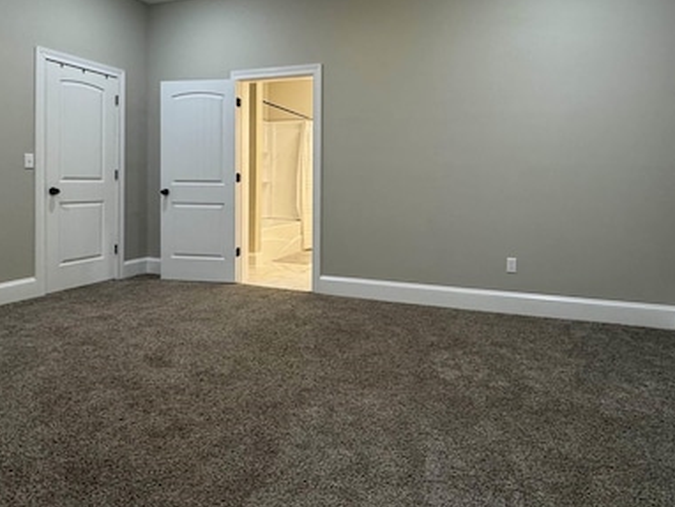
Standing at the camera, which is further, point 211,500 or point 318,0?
point 318,0

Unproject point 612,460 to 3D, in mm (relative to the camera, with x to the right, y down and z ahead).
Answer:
(1028, 745, 1698)

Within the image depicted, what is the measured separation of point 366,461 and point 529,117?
2.73m

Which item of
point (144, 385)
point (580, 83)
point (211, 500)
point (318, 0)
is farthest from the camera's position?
point (318, 0)

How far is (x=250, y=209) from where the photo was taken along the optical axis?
5.58 metres

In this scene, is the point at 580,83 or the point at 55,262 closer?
the point at 580,83

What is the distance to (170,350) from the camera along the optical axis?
280 cm

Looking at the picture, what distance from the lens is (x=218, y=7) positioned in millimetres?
4162

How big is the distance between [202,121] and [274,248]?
2.23 metres

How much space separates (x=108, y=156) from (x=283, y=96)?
308 centimetres

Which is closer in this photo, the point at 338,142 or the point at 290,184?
the point at 338,142

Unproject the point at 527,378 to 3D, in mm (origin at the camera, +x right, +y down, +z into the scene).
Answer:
(1015, 636, 2380)

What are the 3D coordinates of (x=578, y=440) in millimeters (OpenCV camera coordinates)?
(972, 725, 1824)

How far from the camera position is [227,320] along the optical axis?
3.37 metres

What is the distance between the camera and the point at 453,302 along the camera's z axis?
3664mm

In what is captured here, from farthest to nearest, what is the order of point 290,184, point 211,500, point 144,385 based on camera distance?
point 290,184, point 144,385, point 211,500

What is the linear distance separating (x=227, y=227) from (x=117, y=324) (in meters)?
1.47

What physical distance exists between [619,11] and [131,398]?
12.8 feet

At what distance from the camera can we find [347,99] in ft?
12.4

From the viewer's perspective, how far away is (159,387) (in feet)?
7.64

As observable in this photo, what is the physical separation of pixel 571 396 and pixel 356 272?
213 cm

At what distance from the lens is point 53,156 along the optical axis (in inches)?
154

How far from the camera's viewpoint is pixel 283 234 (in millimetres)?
6370
